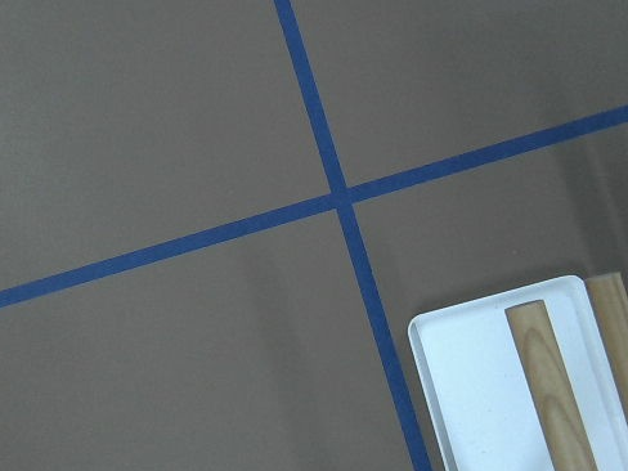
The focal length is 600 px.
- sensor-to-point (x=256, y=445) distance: 352 millimetres
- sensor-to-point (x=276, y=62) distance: 377 millimetres
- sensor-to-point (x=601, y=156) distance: 359 millimetres
